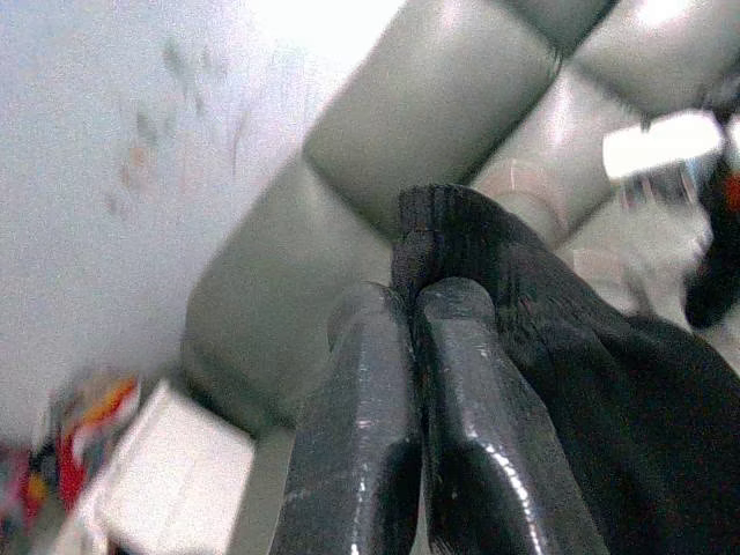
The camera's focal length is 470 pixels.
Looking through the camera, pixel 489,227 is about 0.106 m away.
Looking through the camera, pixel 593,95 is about 0.894 m away.
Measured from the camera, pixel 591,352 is 0.102 m away.
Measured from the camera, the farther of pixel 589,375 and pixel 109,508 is pixel 109,508.
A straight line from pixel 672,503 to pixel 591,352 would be 0.032 m long.
